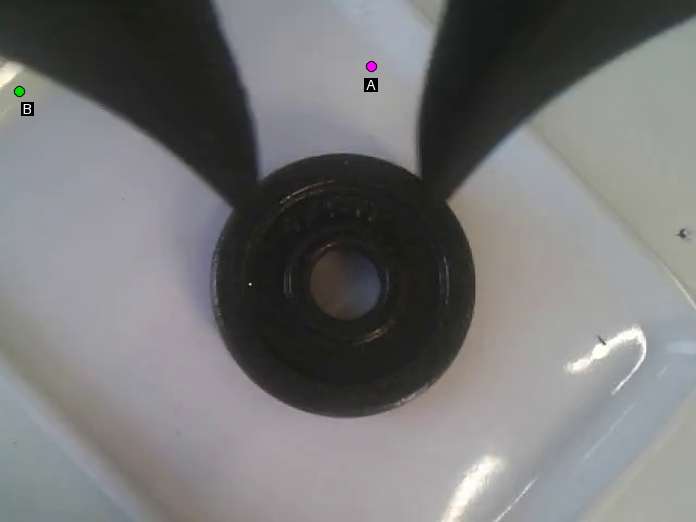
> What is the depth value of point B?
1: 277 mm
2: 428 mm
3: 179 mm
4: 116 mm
3
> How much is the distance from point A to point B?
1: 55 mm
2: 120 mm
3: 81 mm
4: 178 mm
2
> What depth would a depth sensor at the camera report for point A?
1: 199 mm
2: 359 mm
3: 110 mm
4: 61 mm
1
